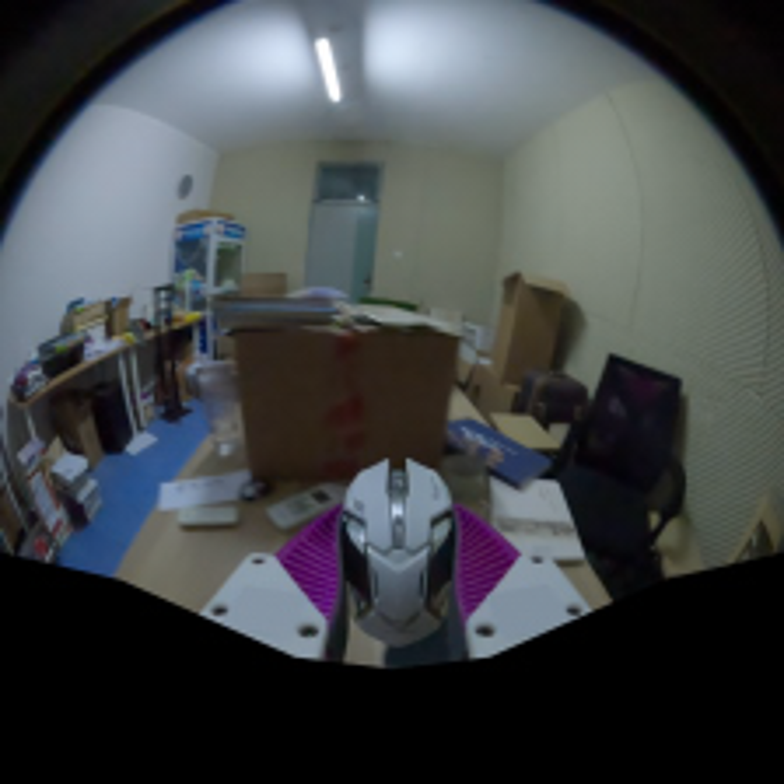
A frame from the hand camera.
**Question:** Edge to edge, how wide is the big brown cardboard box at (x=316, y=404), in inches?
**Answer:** 15.3

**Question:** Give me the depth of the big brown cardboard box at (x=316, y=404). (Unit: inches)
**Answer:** 21.2

